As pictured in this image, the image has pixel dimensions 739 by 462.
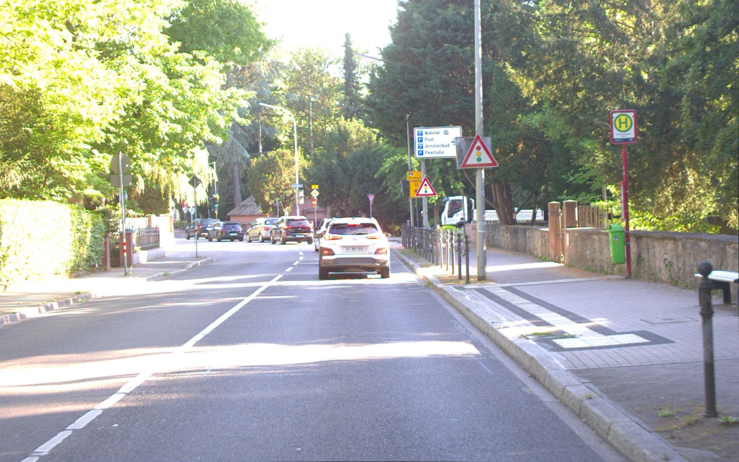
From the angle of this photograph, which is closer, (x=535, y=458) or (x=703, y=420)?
(x=535, y=458)

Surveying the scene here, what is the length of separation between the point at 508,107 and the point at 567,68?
942 inches

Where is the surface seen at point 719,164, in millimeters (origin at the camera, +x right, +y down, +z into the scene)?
(7006, -1227, 26225)

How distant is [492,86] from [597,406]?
4869cm

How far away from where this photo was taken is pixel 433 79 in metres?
55.9

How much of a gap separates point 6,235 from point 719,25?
598 inches

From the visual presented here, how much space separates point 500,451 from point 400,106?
48322mm

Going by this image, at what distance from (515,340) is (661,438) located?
6.90m

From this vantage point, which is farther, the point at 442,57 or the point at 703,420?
the point at 442,57

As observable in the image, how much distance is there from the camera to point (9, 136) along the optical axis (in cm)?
3740

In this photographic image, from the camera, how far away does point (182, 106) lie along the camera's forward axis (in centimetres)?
4668

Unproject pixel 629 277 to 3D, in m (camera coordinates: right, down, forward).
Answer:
(5.18, 1.01, 26.09)

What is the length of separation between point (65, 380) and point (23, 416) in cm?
270

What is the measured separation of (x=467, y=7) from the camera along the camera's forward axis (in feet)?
187

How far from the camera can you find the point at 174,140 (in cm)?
4939

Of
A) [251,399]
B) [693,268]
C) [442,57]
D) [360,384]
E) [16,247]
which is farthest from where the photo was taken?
[442,57]

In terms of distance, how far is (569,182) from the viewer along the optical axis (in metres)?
48.9

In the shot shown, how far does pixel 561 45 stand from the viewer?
28814 mm

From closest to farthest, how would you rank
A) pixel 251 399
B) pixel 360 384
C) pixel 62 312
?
pixel 251 399 < pixel 360 384 < pixel 62 312

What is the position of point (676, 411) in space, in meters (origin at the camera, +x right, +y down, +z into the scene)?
(2.27, 1.35, 9.68)

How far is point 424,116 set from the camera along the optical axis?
60.7 m

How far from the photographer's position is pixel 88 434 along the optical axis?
9.63 metres

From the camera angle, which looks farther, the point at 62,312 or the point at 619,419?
the point at 62,312
